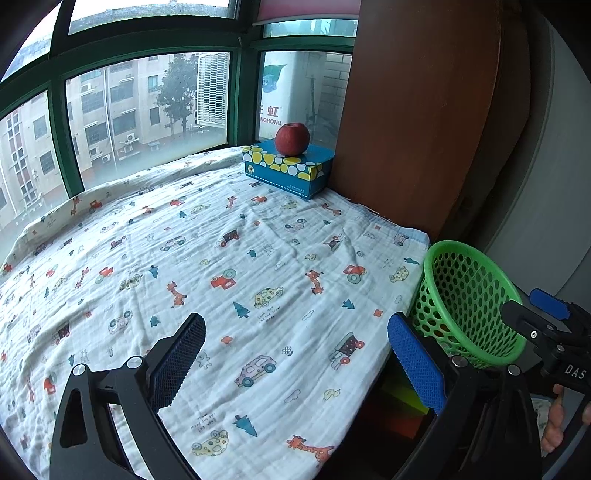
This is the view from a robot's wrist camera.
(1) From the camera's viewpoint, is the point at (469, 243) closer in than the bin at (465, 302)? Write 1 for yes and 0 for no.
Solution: 0
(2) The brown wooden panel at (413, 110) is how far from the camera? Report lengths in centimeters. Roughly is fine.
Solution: 34 centimeters
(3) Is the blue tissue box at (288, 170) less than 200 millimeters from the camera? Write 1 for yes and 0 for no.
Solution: 0
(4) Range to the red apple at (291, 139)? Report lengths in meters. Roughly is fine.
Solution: 0.49 meters
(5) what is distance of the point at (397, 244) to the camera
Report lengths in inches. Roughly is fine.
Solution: 17 inches
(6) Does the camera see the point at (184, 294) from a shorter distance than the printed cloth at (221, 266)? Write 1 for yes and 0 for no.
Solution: 1
